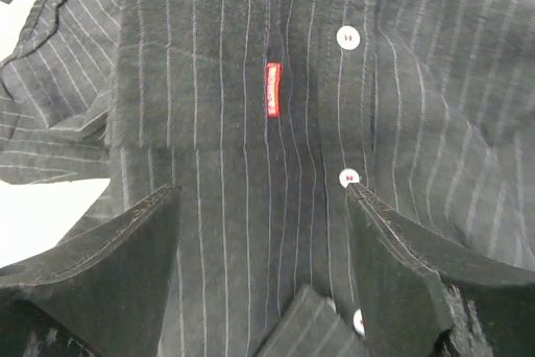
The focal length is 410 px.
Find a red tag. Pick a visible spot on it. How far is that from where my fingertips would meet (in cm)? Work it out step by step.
Where the fingertips would meet: at (261, 194), depth ≈ 14.9 cm
Red tag: at (272, 89), depth ≈ 20.0 cm
Ahead = object depth - fingertip depth = 20.0 - 14.9 = 5.1 cm
Right of the fingertips ≈ 0.3 cm
Down from the fingertips ≈ -4.4 cm
Total distance = √(ahead² + right² + down²) = √(5.1² + 0.3² + (-4.4)²) = 6.7 cm
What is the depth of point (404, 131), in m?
0.219
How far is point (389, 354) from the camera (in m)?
0.093
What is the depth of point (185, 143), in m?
0.183
